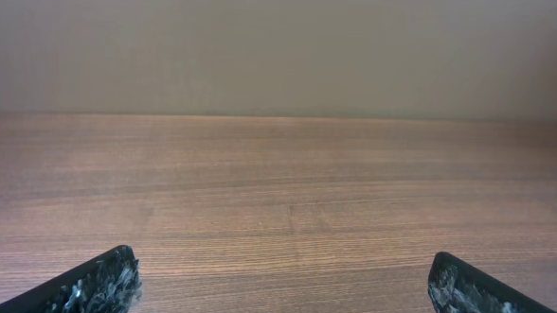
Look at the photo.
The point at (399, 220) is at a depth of 14.8 inches.
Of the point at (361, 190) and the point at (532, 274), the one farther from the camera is the point at (361, 190).
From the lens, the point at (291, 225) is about 14.1 inches away.
